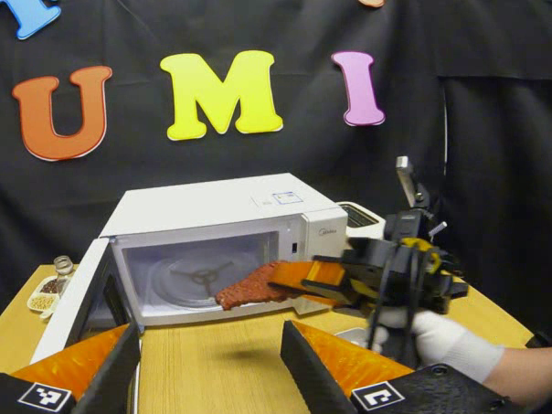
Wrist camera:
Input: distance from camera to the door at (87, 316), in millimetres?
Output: About 239 millimetres
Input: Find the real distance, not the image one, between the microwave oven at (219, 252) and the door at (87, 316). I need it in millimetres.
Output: About 424 millimetres
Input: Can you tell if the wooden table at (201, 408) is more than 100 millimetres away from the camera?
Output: Yep
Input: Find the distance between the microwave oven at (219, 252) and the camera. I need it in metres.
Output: About 0.658 metres
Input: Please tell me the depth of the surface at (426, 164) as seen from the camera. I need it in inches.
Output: About 41.1 inches
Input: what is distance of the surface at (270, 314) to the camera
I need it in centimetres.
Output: About 54.3 centimetres
